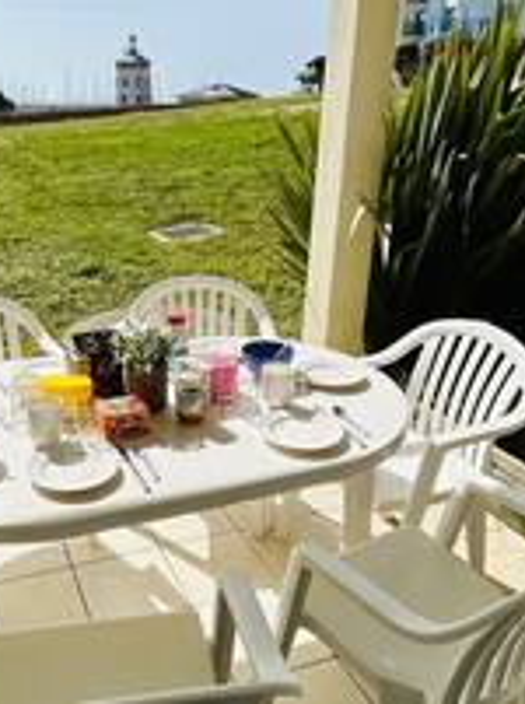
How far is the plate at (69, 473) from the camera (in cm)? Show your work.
Edge pixels: (29, 476), (121, 470)
Actual size ≈ 18.0 cm
Size in pixels = sqrt((121 - 29)^2 + (476 - 470)^2) = 92 px
Focal length ≈ 740 px
Depth = focal length * actual size / size in pixels = 740 * 18.0 / 92 = 144.8 cm
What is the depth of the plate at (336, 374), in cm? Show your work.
Edge pixels: (305, 376), (367, 376)
Actual size ≈ 15.7 cm
Size in pixels = 367 - 305 = 62 px
Depth = focal length * actual size / size in pixels = 740 * 15.7 / 62 = 187.4 cm
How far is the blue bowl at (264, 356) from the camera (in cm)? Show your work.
Edge pixels: (242, 360), (291, 345)
Actual size ≈ 13.3 cm
Size in pixels = sqrt((291 - 242)^2 + (360 - 345)^2) = 51 px
Depth = focal length * actual size / size in pixels = 740 * 13.3 / 51 = 193.0 cm
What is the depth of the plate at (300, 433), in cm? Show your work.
Edge pixels: (263, 437), (347, 434)
Actual size ≈ 18.1 cm
Size in pixels = sqrt((347 - 263)^2 + (437 - 434)^2) = 84 px
Depth = focal length * actual size / size in pixels = 740 * 18.1 / 84 = 159.5 cm
